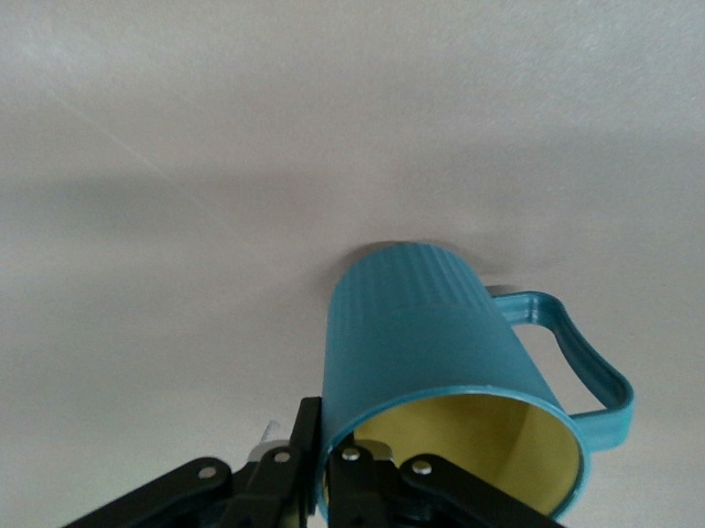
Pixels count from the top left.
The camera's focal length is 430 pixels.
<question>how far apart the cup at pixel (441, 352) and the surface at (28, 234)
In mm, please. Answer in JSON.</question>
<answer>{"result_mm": 221}</answer>
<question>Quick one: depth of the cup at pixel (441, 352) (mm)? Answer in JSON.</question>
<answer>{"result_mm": 124}</answer>
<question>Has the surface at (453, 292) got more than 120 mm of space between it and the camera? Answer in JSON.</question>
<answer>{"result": true}</answer>
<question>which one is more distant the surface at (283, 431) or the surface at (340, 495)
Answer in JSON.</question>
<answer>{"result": "surface at (283, 431)"}</answer>
